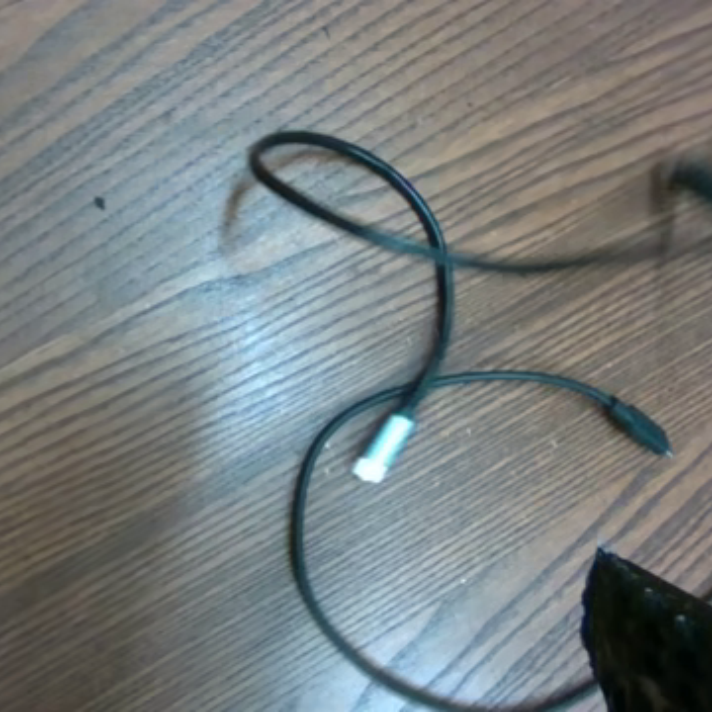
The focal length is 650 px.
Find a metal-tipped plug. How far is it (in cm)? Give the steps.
Pixel: (370, 467)
Edges: (363, 480), (403, 416)
Size in pixels = √((403 − 363)² + (480 − 416)²) = 75 px
Real size ≈ 3.0 cm
Depth = focal length × real size ÷ size in pixels = 650 × 3.0 ÷ 75 = 26.0 cm
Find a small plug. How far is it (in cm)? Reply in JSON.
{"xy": [629, 418], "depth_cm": 27.5}
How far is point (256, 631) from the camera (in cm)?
24.7
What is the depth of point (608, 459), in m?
0.27
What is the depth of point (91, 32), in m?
0.25
